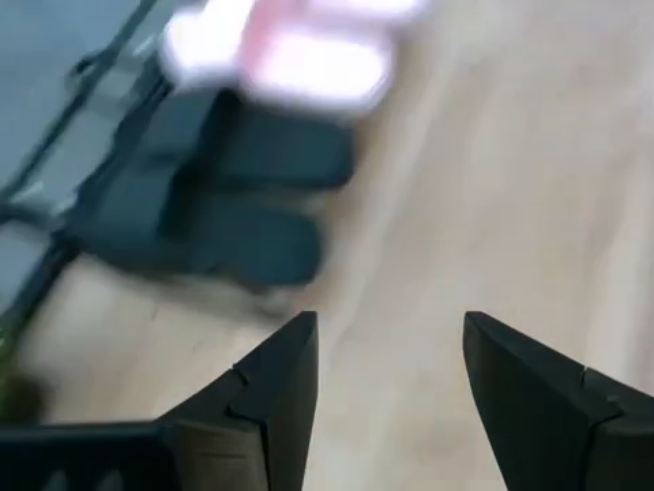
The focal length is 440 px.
distance the black slides located at (225, 205) and the point at (540, 442)
Answer in inches. Number only. 13.3
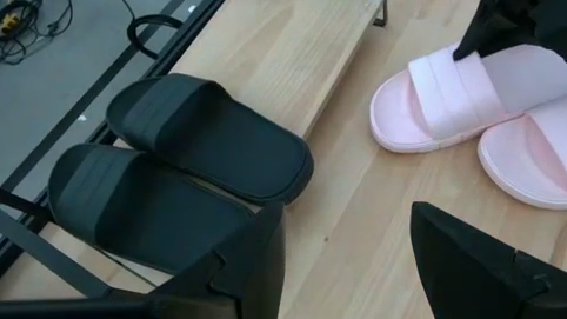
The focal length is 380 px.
distance the black slides located at (174, 163) and the point at (562, 15)
Answer in inches. Number only. 13.3
